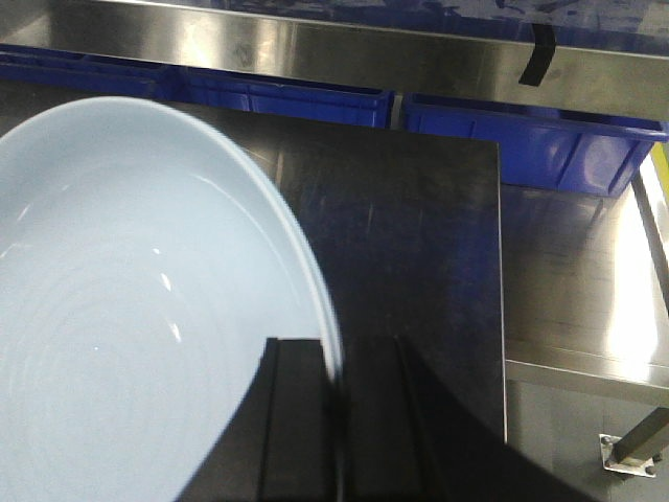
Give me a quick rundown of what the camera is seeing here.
A pale bluish-white plate or dish fills the left side, close to the camera, with dark gripper fingers at the bottom by its rim. Behind it are shiny steel work surfaces and a dark panel. Blue bins or crates sit further back.

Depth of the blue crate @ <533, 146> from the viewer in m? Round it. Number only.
1.03

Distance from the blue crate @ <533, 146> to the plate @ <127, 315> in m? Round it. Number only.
0.99

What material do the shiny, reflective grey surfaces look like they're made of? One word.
Metal

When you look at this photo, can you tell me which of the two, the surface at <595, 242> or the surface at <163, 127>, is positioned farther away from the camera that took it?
surface at <595, 242>

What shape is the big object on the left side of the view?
It's rounded, with a smooth curved rim, and is cut off by the left edge of the photo.

